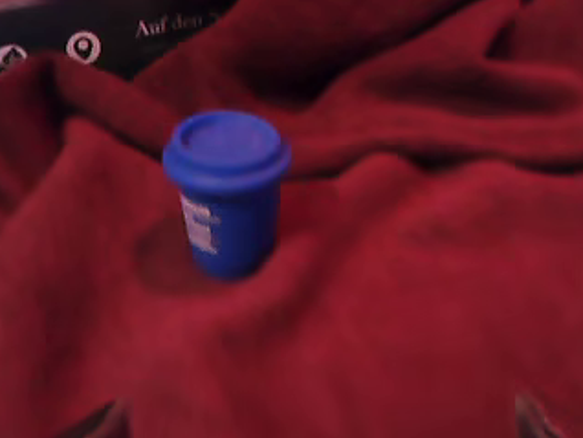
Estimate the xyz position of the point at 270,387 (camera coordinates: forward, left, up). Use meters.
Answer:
(0.205, 0.005, -0.042)

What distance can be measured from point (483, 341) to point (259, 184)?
0.07 m

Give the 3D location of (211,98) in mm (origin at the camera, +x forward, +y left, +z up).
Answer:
(301, 29, 44)

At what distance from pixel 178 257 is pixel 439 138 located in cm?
10.1

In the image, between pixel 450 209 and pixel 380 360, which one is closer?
pixel 380 360

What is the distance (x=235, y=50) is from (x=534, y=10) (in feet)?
0.40

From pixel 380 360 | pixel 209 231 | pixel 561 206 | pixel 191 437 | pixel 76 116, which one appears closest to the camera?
pixel 191 437

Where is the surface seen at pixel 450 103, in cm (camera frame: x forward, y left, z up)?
(30.4, -5.8, 4.2)

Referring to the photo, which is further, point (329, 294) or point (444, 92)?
point (444, 92)

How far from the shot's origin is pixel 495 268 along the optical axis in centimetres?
24.5

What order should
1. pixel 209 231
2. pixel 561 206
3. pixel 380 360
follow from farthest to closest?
pixel 561 206, pixel 209 231, pixel 380 360

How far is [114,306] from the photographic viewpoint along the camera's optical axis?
23.1 cm

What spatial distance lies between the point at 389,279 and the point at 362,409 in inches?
2.04

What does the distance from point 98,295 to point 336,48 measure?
5.25 inches

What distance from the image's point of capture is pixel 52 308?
0.23 m

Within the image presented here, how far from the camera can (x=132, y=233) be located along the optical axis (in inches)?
10.13

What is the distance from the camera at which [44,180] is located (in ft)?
0.86

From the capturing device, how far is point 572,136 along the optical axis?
29.0 cm

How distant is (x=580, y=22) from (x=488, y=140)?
74 mm

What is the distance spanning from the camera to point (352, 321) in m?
0.23

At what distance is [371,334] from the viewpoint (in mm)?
223

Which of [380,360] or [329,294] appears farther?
[329,294]

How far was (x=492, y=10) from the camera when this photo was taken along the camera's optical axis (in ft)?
1.05
